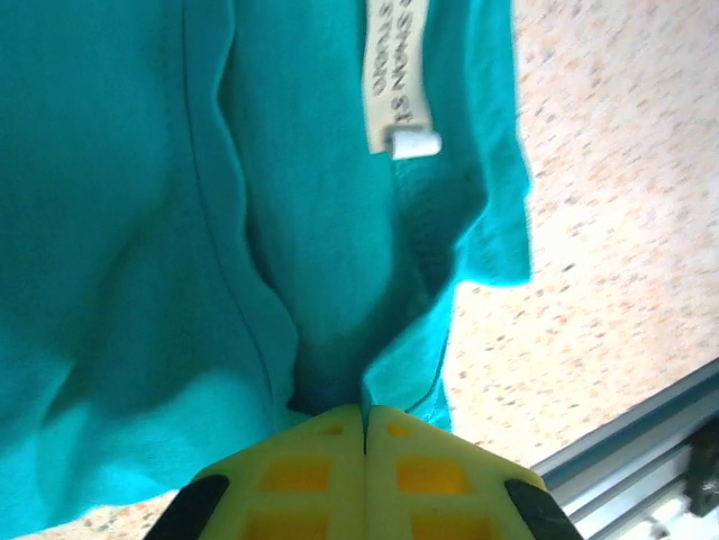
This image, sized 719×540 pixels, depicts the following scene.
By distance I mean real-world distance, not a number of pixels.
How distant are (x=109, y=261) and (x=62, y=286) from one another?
0.43 inches

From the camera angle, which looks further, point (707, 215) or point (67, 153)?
point (707, 215)

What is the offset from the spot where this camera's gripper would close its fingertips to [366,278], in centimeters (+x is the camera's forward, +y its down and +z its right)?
(1.6, -3.2, 0.1)

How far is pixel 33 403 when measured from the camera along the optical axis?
3.88 inches

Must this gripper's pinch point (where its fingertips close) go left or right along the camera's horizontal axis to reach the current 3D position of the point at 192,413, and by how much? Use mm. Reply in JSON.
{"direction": "left", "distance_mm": 44}

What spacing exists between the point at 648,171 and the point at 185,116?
0.189m

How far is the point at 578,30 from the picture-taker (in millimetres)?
152

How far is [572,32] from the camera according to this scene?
0.495ft

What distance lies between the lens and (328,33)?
0.100 metres

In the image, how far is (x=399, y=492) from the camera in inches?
2.37

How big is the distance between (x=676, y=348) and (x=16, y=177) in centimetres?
29.7

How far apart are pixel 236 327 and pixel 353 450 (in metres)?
0.054

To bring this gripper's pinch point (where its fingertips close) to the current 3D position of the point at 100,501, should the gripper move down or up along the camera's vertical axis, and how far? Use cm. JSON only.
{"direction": "down", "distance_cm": 2.5}

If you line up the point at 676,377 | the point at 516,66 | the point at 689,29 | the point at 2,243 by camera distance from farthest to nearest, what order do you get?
the point at 676,377, the point at 689,29, the point at 516,66, the point at 2,243

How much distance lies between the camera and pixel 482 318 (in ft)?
0.549

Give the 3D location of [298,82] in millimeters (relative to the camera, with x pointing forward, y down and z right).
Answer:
(99, -42, -14)

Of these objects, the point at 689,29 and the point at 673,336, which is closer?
the point at 689,29

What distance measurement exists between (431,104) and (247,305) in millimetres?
75

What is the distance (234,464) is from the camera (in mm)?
67

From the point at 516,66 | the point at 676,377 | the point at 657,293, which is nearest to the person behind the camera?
the point at 516,66

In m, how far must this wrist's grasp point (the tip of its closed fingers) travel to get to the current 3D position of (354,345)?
0.022

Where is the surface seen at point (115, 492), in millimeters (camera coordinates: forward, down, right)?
(110, 57, -62)

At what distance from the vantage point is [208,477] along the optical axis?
63mm

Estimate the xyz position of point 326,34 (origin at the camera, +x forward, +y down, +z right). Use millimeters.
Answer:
(99, -54, -8)

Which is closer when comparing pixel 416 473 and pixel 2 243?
pixel 416 473

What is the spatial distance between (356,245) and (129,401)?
0.219 ft

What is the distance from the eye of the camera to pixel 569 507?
0.771ft
